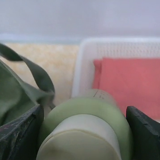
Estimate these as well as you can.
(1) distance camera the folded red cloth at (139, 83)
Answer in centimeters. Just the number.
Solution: 52.2
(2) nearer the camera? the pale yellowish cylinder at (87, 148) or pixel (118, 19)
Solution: pale yellowish cylinder at (87, 148)
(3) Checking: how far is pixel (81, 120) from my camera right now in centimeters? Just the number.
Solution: 9.6
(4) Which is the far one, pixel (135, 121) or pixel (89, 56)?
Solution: pixel (89, 56)
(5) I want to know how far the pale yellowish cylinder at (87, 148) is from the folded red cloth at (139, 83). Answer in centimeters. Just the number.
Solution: 47.2
